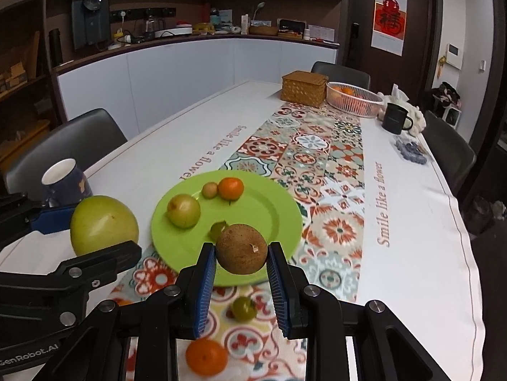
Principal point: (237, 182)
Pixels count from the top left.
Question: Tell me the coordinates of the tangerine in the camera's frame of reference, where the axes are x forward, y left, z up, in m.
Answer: (0.345, 0.016, 0.002)

